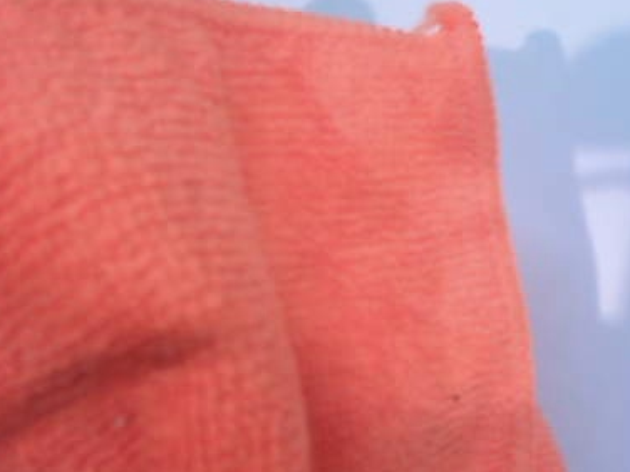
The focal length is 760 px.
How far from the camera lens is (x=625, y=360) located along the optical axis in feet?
0.625

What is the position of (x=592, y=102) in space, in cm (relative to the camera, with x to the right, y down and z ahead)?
(7.1, -3.4, 19.8)

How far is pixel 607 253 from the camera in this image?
194 millimetres

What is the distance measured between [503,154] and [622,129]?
3.0cm

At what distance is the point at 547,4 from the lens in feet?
0.671

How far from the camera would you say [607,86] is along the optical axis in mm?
197

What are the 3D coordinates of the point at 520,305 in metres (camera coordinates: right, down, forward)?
(0.048, 0.016, 0.179)

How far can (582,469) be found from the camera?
19.3 cm

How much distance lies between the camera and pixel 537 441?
17.4 centimetres

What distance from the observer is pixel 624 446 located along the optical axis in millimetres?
190

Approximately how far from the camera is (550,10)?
20.4cm

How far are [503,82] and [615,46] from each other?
0.094ft

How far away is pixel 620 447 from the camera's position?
190 millimetres

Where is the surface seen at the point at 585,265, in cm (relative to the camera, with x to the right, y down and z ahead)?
(6.9, 0.8, 19.6)
